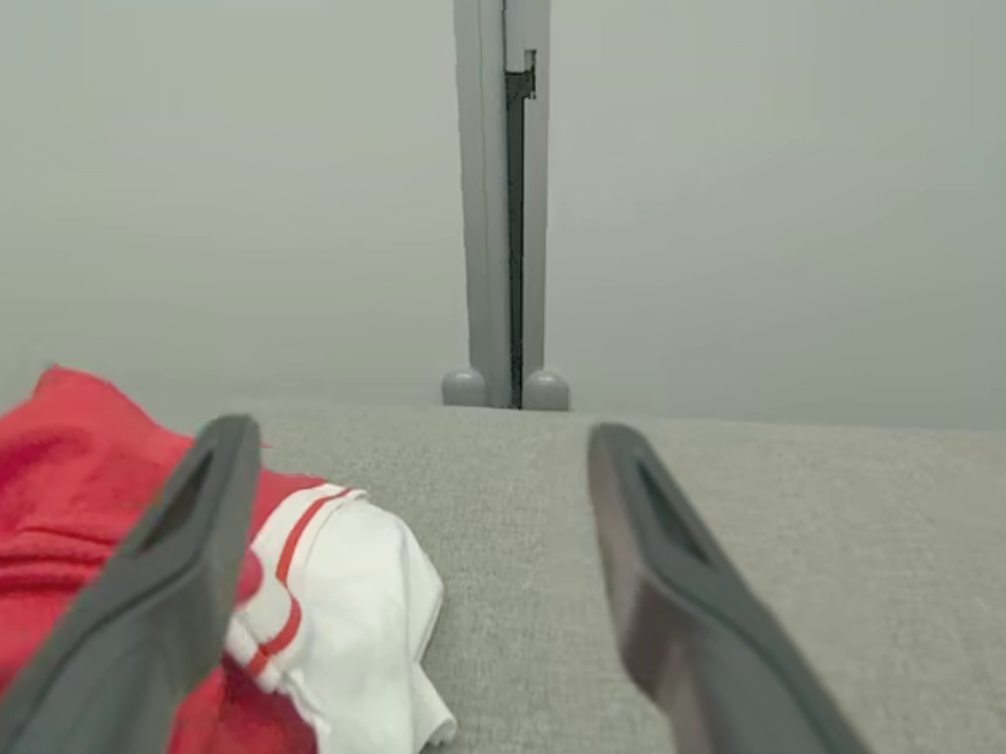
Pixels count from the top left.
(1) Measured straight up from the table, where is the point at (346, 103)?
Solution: 11.0 cm
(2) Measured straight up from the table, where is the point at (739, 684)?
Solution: 14.6 cm
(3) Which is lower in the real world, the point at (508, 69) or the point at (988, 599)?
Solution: The point at (988, 599)
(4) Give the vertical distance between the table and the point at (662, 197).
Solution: 3.9 cm
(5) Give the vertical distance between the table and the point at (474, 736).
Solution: 0.0 cm
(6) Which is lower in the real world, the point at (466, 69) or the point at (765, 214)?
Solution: The point at (765, 214)
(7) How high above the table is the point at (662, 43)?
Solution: 14.7 cm
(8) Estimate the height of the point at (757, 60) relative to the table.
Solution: 13.5 cm
